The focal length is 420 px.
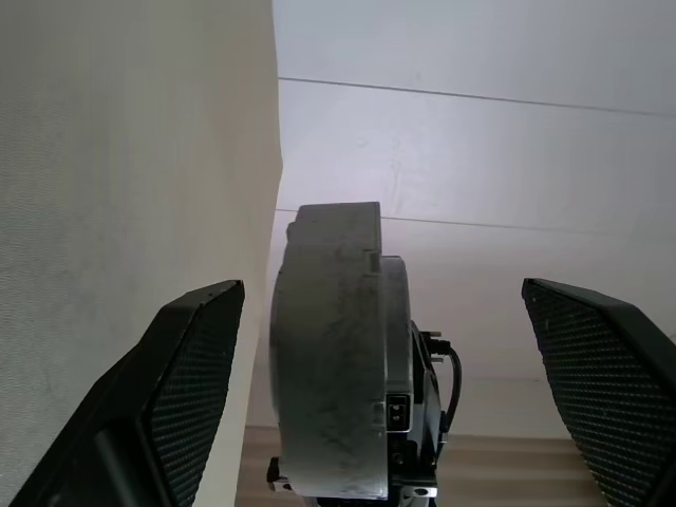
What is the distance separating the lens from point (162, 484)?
63mm

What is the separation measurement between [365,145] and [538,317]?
806mm

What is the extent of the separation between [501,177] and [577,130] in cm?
16.9

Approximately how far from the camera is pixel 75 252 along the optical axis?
169 millimetres

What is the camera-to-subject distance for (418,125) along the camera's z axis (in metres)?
0.832

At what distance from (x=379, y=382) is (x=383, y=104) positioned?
0.788 metres

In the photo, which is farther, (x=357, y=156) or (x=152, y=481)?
(x=357, y=156)

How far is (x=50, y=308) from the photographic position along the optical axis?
6.15 inches

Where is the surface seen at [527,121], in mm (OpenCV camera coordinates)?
(378, -267, 817)

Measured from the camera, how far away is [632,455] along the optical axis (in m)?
0.069

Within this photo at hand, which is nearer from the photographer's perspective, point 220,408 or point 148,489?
point 148,489

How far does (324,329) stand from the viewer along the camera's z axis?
0.098 m

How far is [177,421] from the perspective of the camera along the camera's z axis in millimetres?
67

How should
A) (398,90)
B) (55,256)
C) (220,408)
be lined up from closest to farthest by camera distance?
1. (220,408)
2. (55,256)
3. (398,90)

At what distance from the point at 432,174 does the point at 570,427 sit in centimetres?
86.0

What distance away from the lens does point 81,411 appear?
0.060 m

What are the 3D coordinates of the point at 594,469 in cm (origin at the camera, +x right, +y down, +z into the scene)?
(5.0, 4.1, 8.0)

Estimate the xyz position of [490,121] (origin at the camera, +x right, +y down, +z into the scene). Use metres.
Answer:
(0.304, -0.267, 0.819)

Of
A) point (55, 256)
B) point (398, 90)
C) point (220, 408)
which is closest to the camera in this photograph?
point (220, 408)

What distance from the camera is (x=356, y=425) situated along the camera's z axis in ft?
0.319

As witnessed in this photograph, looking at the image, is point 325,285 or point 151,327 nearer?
point 151,327

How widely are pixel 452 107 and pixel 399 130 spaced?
11.0cm

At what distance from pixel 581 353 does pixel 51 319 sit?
175 millimetres
